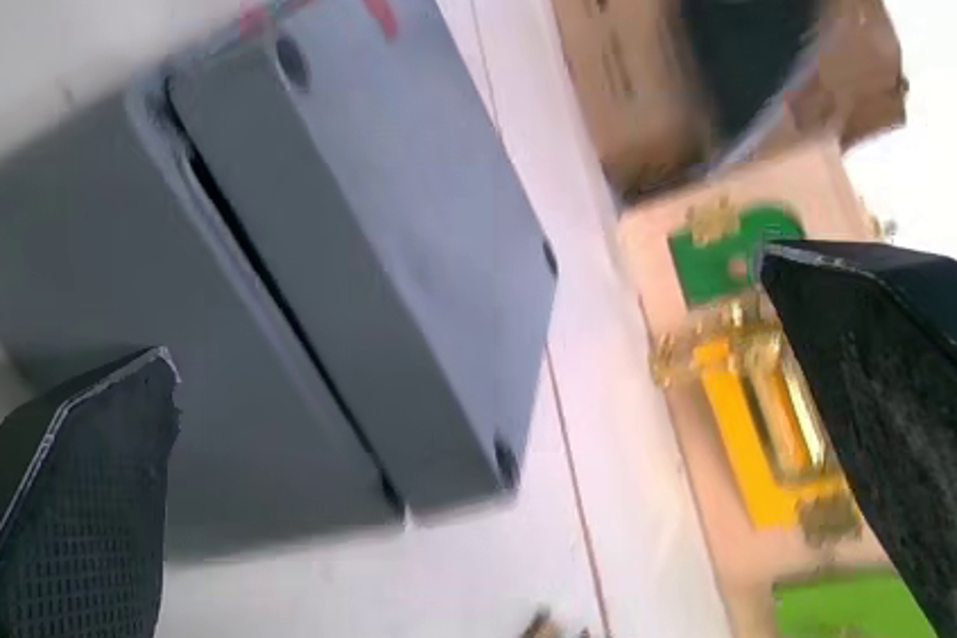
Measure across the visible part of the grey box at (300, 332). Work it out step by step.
True span ≈ 6.0 cm
Opposite edges: (154, 74), (402, 511)
Span in the image = √((402 − 154)² + (511 − 74)²) = 502 px
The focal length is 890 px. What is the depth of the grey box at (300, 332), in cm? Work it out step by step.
Depth = focal length × true span ÷ span in the image = 890 × 6.0 ÷ 502 = 10.6 cm
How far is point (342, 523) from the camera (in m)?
0.111
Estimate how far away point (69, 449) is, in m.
0.076
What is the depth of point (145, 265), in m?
0.101
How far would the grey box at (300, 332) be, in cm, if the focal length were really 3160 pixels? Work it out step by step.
Depth = focal length × true span ÷ span in the image = 3160 × 6.0 ÷ 502 = 37.8 cm
